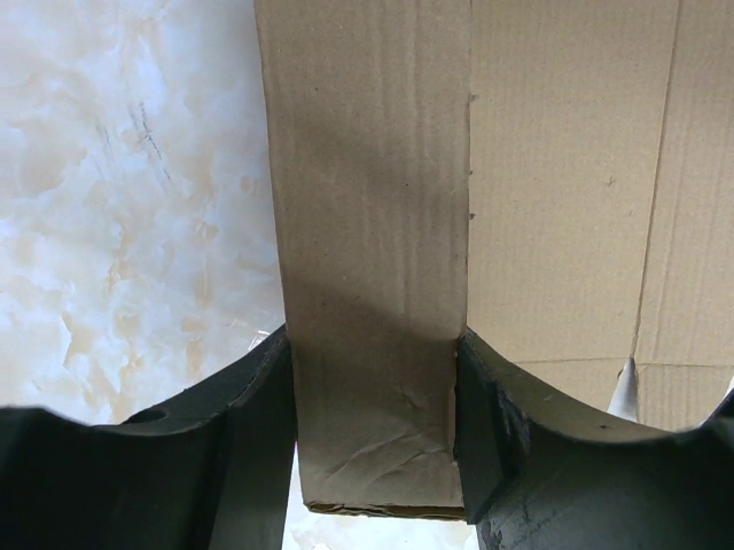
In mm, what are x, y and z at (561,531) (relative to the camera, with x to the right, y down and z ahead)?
(26, 35, 61)

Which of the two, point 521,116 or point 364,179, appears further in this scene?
point 521,116

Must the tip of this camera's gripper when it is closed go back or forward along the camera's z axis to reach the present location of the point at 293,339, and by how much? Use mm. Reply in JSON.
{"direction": "back", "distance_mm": 27}

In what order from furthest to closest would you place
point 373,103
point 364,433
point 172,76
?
point 172,76
point 364,433
point 373,103

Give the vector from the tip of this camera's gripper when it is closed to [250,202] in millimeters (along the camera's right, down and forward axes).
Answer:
(-55, -52, 50)

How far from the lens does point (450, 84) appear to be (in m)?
0.10

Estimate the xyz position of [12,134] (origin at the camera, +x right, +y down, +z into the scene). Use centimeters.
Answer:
(-15.3, -6.0, 18.8)

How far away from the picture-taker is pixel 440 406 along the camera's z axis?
0.410 ft

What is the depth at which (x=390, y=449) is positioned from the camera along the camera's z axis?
128 millimetres

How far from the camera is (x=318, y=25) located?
0.10m

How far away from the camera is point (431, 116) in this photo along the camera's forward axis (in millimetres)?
105

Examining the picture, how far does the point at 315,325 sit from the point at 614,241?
0.15 m

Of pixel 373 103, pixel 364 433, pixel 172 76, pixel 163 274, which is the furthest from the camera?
pixel 163 274

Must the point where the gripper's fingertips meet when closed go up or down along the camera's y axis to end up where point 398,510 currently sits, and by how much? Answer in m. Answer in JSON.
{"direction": "down", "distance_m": 0.051}

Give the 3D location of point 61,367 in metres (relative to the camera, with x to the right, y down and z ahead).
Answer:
(-0.152, 0.045, 0.216)

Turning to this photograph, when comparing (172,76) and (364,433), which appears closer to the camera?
(364,433)

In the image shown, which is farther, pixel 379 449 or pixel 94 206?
pixel 94 206

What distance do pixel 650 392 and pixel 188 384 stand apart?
233mm

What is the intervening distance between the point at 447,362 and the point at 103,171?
170 mm

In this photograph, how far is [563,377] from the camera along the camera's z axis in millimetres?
223

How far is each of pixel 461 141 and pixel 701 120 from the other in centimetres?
15.1

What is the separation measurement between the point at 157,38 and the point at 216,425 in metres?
0.18

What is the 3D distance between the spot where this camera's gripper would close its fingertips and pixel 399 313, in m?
0.03

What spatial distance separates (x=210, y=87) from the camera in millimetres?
186

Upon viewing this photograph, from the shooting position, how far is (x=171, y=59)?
183mm

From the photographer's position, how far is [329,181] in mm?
111

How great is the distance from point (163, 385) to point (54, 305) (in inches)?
2.46
